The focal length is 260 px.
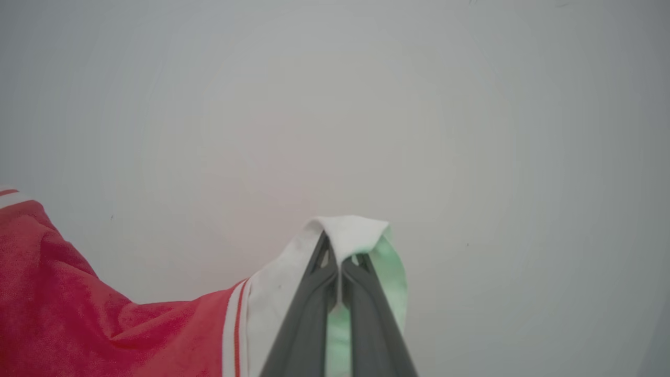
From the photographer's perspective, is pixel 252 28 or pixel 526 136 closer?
pixel 526 136

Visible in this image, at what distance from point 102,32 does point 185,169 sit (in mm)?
336

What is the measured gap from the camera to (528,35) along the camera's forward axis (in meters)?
0.336

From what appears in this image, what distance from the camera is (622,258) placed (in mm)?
298

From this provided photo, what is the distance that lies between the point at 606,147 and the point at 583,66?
0.108m

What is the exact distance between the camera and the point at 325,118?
0.349m

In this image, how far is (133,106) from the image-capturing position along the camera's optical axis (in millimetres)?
394

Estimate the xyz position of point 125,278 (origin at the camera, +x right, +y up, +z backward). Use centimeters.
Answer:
(-33.5, -14.7, -40.7)

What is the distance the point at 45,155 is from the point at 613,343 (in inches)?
34.85

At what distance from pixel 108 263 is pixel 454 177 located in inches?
21.30

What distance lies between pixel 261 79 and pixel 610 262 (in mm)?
515

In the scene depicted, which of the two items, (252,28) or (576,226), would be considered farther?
(252,28)

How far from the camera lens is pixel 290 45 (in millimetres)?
392

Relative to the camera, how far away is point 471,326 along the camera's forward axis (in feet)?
1.077

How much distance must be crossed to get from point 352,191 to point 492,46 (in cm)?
27.4

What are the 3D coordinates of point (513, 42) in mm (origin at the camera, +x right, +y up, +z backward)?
(241, 195, -341)

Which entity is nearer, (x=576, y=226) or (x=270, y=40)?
(x=576, y=226)

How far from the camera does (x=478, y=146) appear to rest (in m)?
0.324

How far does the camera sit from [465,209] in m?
0.319

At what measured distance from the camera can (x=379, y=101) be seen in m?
0.350

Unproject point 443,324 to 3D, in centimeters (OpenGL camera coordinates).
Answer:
(14.2, -17.8, -33.4)
